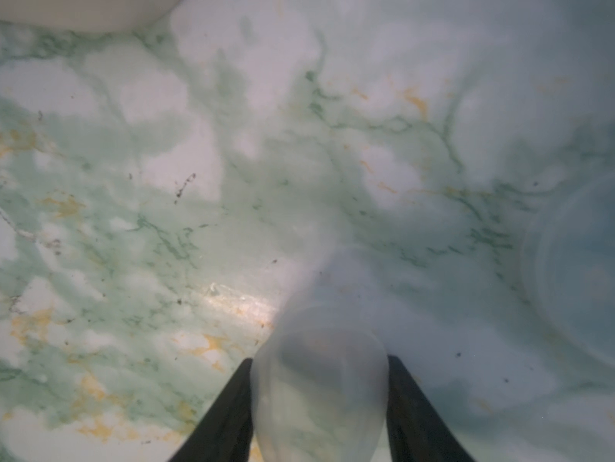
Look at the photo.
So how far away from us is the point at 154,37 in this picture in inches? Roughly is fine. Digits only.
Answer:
4
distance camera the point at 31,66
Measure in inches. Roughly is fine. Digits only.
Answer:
4
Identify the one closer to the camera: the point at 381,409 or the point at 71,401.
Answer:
point at 381,409
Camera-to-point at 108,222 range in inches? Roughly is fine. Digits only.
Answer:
4
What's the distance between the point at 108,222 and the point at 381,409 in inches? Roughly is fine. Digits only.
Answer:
5
